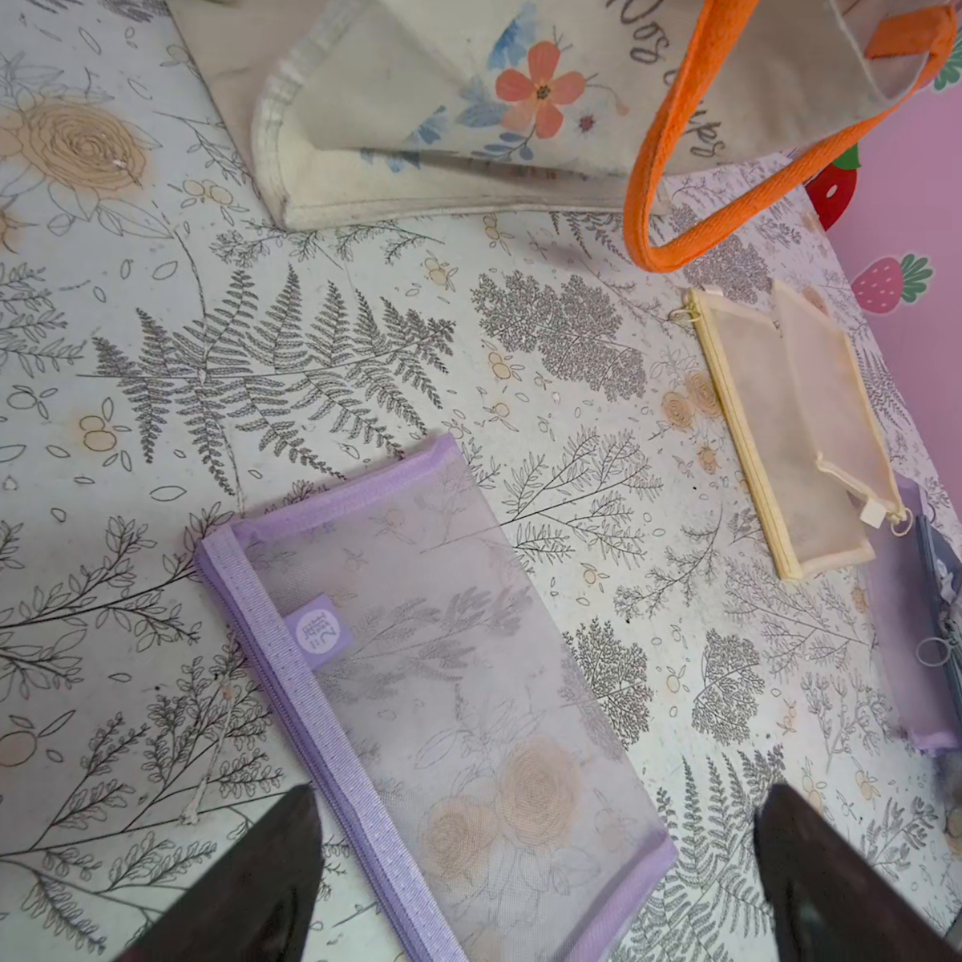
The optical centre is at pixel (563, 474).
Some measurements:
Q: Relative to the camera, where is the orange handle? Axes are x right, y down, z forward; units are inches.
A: [6.6, -8.4, 10.4]
